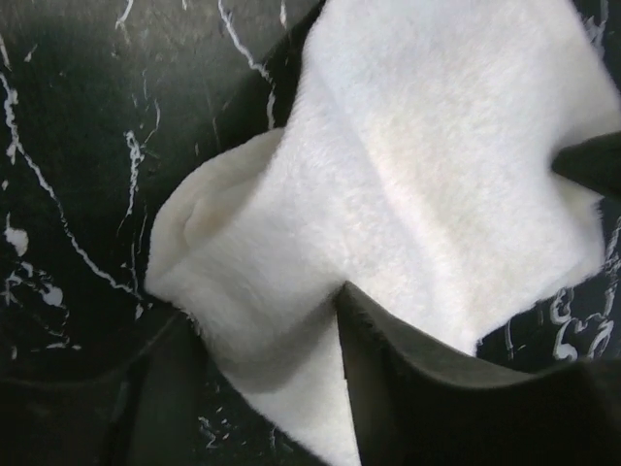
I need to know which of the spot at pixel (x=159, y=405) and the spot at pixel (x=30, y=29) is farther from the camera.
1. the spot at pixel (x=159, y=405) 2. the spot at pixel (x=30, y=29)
2.
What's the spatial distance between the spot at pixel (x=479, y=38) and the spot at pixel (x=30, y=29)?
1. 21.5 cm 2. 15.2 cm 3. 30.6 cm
2.
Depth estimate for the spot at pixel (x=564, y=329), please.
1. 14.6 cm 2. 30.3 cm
2.
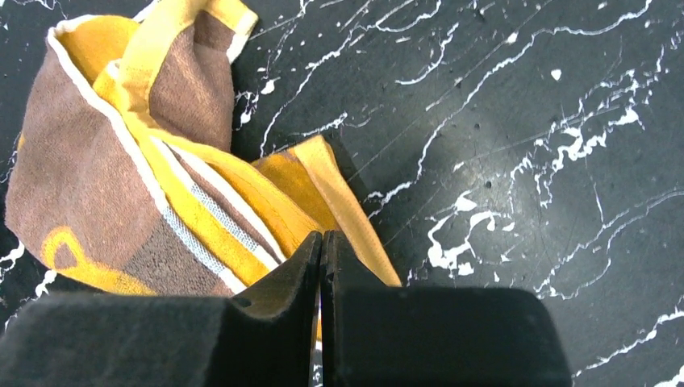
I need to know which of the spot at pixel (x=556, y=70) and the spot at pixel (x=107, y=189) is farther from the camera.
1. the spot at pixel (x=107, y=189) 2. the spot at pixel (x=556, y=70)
1.
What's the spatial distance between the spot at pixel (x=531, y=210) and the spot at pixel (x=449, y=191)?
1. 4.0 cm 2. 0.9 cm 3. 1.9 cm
1.
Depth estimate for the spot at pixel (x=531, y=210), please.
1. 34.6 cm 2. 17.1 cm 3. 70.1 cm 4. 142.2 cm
2.
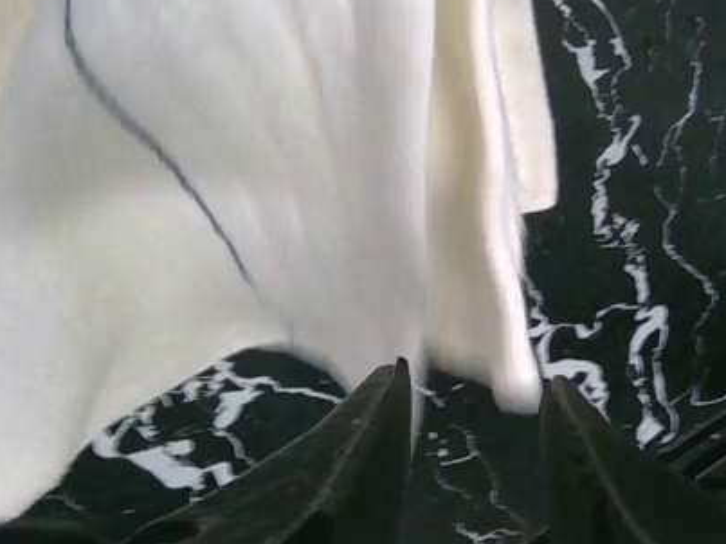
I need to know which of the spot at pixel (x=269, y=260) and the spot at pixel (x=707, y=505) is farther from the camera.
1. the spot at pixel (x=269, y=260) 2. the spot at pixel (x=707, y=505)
1.
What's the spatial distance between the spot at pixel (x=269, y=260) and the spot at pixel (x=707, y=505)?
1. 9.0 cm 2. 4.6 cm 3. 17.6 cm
3.
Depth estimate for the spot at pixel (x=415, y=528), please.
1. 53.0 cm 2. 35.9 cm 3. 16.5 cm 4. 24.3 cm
2.
